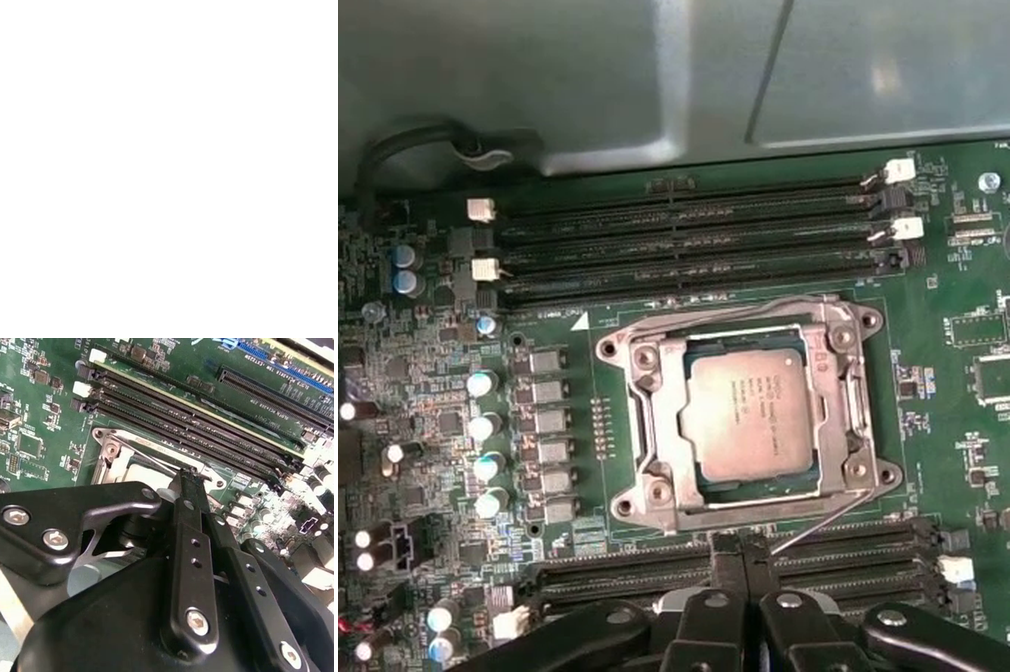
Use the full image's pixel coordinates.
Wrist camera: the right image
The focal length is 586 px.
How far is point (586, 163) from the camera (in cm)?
21.1
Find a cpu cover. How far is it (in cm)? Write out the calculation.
Location: (654, 421)
Edges: (631, 426), (867, 401)
Apparent span = sqrt((867 - 631)^2 + (426 - 401)^2) = 237 px
Actual span ≈ 8.3 cm
Depth = focal length * actual span / apparent span = 586 * 8.3 / 237 = 20.5 cm
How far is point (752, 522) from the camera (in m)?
0.20
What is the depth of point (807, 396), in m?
0.20
